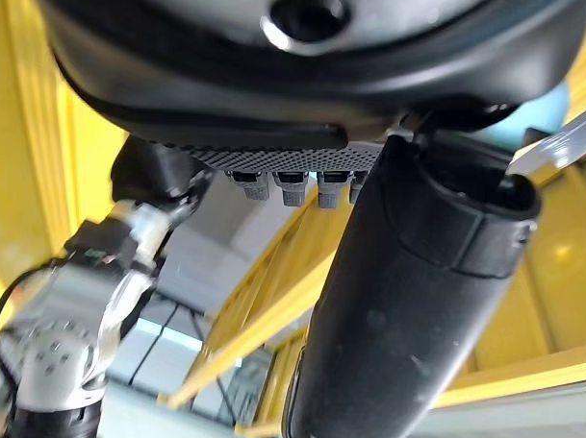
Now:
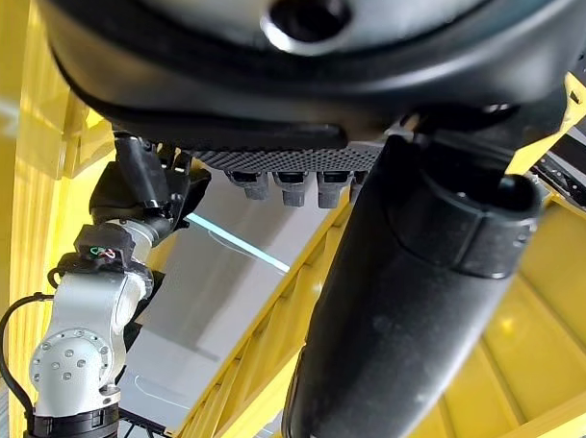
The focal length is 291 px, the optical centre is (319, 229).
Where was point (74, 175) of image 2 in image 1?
hidden
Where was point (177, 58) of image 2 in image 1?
on the gripper
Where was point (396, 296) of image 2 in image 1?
on the gripper
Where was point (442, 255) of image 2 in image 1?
on the gripper
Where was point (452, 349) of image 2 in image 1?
on the gripper
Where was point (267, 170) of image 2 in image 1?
on the gripper
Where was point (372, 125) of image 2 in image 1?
on the gripper
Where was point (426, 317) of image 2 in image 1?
on the gripper
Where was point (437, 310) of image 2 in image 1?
on the gripper
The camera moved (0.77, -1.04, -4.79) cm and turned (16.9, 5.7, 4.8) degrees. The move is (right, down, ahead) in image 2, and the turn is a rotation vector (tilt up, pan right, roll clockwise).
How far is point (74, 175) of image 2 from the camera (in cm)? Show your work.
Match in image 1: hidden, so can't triangulate
Depth by eye ≈ 32.0 cm
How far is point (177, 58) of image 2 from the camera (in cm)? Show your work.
Match in image 1: it moves with the camera, so can't triangulate
Depth by eye ≈ 4.8 cm
